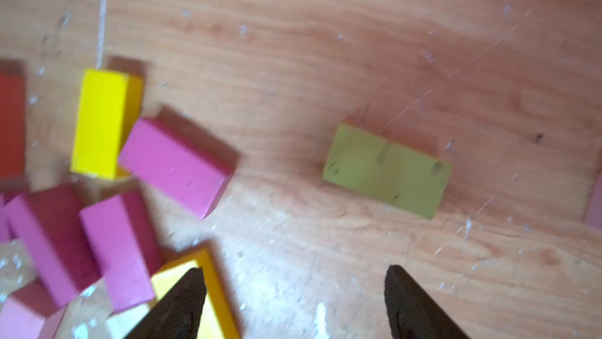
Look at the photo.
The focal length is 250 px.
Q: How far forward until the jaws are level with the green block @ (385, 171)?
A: Approximately 4.9 cm.
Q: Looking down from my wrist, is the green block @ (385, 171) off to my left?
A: No
